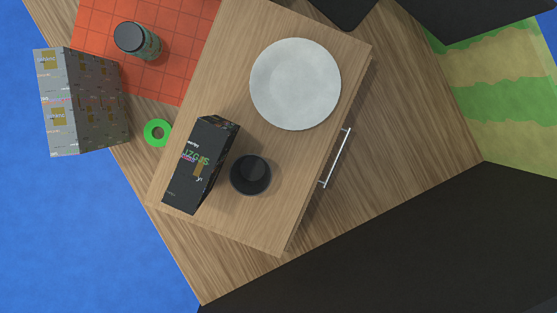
Which would the camera see as farther away: the box at x=200, y=163 or the point at x=436, y=68?
the point at x=436, y=68
Compute the depth of the cup at x=250, y=174 in camera coordinates. No need to be exact.
35 inches
distance from camera to the plate at x=294, y=84? No need to be exact.
34 inches
Find the distance between the jar at x=137, y=40 and the camera. No need to be exact.
34 inches
Is the point at x=114, y=191 more remote from the camera than the point at x=111, y=81? Write 1 for yes and 0 for no.
1
Please tell me the depth of the point at x=407, y=110 as seen from the camera. No need to be exact.
41 inches
Tell me how far into the scene the point at x=455, y=80 sits, measured from the camera. No need to be exact.
39 inches
How far back from the lens is the point at x=257, y=228? No need to be exact.
36 inches
